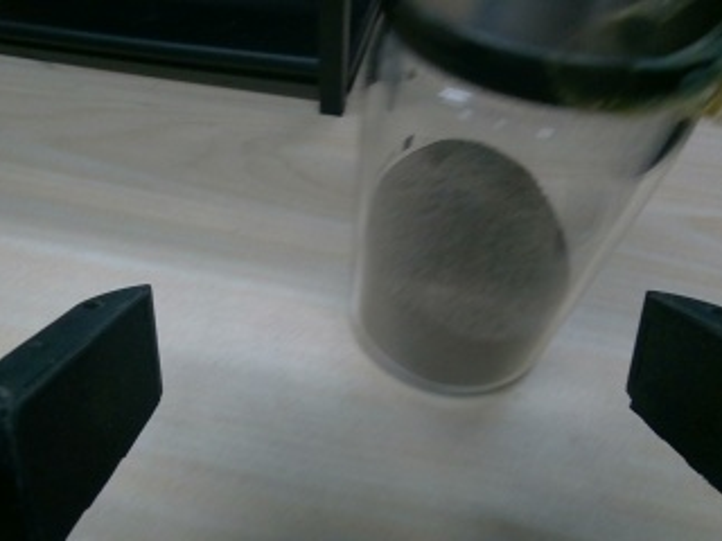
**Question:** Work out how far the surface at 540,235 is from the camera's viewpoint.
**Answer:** 93 mm

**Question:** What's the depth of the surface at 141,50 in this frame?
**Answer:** 216 mm

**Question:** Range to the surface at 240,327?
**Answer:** 142 mm

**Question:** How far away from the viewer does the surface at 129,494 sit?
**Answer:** 111 mm

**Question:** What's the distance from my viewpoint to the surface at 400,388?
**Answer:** 132 mm

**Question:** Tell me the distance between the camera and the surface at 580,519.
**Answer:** 113 mm

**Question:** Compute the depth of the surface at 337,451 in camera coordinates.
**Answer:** 120 mm

